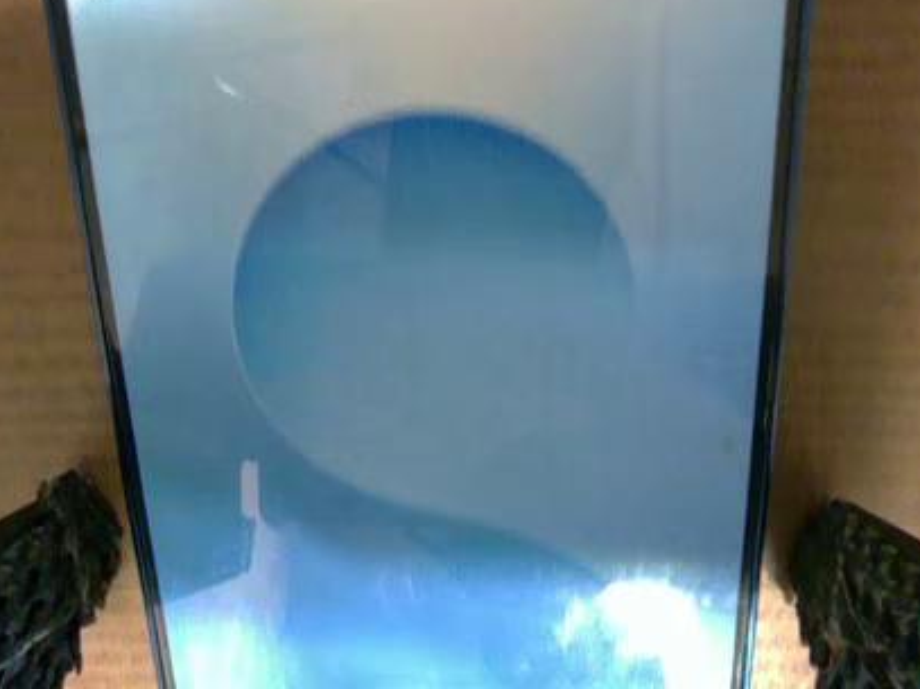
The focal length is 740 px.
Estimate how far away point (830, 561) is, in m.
0.091
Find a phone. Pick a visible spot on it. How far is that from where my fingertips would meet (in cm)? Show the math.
Where the fingertips would meet: pixel (446, 542), depth ≈ 9.5 cm
Phone: pixel (430, 86), depth ≈ 8.0 cm
Forward = object depth - fingertip depth = 8.0 - 9.5 = -1.5 cm
Right of the fingertips ≈ -0.2 cm
Down from the fingertips ≈ -5.5 cm
Distance = sqrt(forward^2 + right^2 + down^2) = sqrt((-1.5)^2 + (-0.2)^2 + (-5.5)^2) = 5.7 cm
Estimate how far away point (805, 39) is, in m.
0.081
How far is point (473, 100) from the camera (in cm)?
8.0
